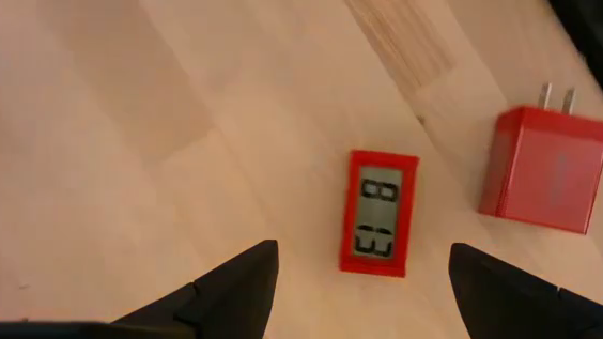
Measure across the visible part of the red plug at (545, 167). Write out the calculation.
Real span ≈ 5.3 cm
Edge pixels: (534, 224), (556, 112)
Span in pixels = √((556 − 534)² + (224 − 112)²) = 114 px
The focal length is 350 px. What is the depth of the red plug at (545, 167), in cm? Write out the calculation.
Distance = focal length × real span / span in pixels = 350 × 5.3 / 114 = 16.3 cm
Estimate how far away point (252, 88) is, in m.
0.186
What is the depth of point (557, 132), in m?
0.158
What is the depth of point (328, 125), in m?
0.186
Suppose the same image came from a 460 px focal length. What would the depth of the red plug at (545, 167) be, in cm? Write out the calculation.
Distance = focal length × real span / span in pixels = 460 × 5.3 / 114 = 21.4 cm
